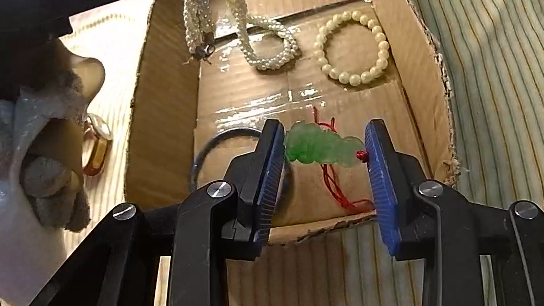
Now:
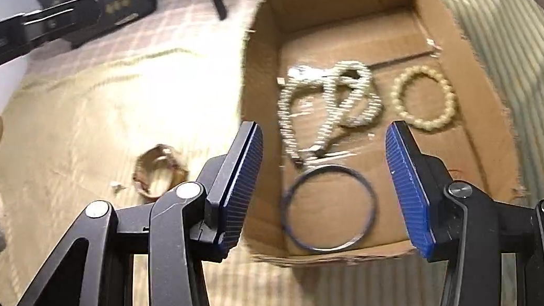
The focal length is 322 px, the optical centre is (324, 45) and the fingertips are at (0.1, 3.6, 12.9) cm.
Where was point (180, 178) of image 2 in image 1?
[102, 147]
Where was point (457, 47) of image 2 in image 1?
out of view
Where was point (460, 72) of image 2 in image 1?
[394, 20]
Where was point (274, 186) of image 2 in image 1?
[186, 154]
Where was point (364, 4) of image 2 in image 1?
out of view
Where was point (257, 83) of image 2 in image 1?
[168, 39]
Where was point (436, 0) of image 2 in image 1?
out of view
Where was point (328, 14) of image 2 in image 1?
out of view
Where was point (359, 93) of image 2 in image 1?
[277, 45]
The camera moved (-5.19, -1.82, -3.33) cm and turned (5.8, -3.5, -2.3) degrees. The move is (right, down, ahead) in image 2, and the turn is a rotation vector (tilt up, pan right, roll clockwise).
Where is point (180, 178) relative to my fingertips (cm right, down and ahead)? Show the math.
Same point in image 1: (102, 147)
Lens distortion: too large to triangulate
Depth ≈ 25.7 cm
Right of the camera ≈ -13.2 cm
Down from the camera ≈ 12.2 cm
Offset = (right, down, depth) - fingertips = (-13.2, 12.2, 25.7) - (0.1, 3.6, 12.9) = (-13.3, 8.6, 12.8) cm
Between the fingers? no
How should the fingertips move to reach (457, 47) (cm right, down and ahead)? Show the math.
Same point in image 1: out of view, so can't triangulate
Depth ≈ 24.4 cm
Right of the camera ≈ 10.7 cm
Down from the camera ≈ 0.1 cm
Offset = (right, down, depth) - fingertips = (10.7, 0.1, 24.4) - (0.1, 3.6, 12.9) = (10.6, -3.5, 11.5) cm
Between the fingers? no
